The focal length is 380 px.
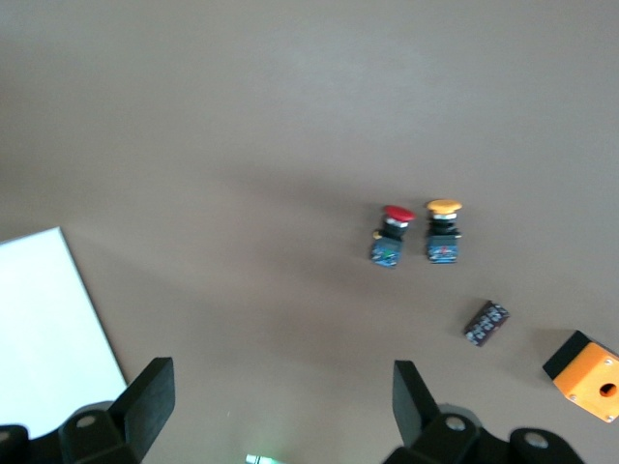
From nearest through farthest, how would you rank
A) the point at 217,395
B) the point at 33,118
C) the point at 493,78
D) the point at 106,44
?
1. the point at 493,78
2. the point at 106,44
3. the point at 33,118
4. the point at 217,395

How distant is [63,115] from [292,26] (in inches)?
13.35

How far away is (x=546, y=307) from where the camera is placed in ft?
1.713

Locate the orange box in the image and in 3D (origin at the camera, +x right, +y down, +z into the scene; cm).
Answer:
[584,376], at (35.2, 18.5, 47.9)

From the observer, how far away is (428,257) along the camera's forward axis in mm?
500

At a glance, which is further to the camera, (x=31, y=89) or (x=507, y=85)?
(x=31, y=89)

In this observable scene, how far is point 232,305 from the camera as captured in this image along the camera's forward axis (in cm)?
57.0

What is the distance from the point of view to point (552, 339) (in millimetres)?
534

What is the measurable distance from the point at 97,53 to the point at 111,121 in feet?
0.283

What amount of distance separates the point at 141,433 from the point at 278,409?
1.771 feet

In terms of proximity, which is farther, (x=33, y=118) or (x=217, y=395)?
(x=217, y=395)

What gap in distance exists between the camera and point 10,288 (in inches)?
18.28

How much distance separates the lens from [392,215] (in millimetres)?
481

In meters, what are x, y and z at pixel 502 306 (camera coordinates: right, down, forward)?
(0.271, 0.104, 0.528)

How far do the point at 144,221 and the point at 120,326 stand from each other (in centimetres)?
18.7

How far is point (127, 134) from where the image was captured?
51.4 cm

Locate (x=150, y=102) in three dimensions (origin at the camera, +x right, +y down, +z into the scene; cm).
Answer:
(-21.6, -17.5, 49.9)

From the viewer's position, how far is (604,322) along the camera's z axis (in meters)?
0.520
